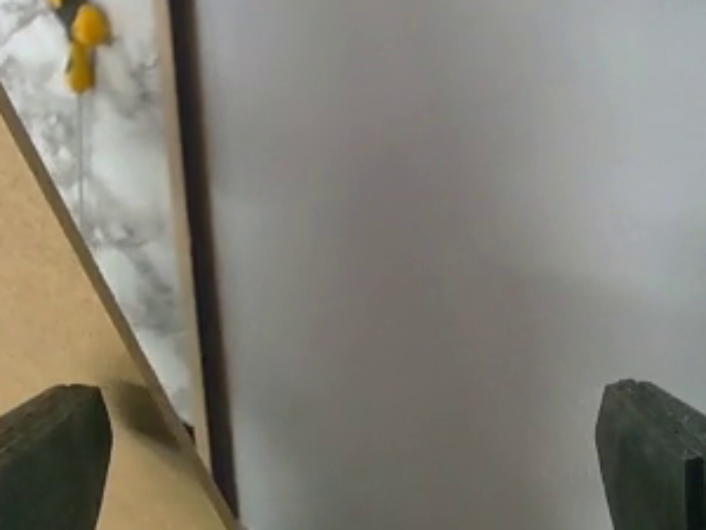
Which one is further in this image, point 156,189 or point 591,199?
point 156,189

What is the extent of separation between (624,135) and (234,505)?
32.0cm

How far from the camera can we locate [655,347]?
9.56 inches

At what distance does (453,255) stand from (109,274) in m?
0.338

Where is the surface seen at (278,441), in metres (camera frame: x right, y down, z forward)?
(-0.035, 0.083, 0.436)

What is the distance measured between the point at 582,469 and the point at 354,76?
157 mm

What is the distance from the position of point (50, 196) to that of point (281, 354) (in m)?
0.287

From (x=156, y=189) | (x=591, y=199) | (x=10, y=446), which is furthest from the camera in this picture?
(x=156, y=189)

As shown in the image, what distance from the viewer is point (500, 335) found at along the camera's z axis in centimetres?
29.2

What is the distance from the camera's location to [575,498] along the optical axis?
0.279 m

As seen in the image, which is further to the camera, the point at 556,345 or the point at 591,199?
the point at 556,345

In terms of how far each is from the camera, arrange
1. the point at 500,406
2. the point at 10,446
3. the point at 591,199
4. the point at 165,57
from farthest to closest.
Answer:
the point at 165,57 > the point at 500,406 > the point at 591,199 > the point at 10,446

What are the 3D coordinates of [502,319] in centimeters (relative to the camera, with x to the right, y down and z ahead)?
(4.7, 1.7, 29.1)

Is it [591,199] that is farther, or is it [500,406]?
[500,406]

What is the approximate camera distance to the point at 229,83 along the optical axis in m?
0.410

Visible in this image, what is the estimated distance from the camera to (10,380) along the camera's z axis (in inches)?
6.82

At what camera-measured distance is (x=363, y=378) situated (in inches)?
14.35

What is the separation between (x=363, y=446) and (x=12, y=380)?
0.718 feet

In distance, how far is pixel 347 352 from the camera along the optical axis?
1.216ft

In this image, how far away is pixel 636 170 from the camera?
23.7cm

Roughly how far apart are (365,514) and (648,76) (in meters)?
0.226

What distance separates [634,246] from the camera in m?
0.242

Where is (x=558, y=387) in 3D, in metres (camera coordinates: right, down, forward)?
(0.062, 0.037, 0.275)
